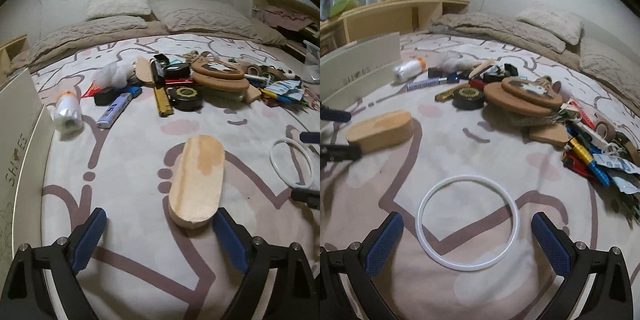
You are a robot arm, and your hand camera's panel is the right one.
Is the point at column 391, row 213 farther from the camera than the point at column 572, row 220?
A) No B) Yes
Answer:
A)
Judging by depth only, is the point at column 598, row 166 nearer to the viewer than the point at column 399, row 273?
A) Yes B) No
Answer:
B)
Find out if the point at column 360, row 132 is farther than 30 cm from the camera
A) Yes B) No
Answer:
B)
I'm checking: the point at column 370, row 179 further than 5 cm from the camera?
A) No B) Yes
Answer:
B)
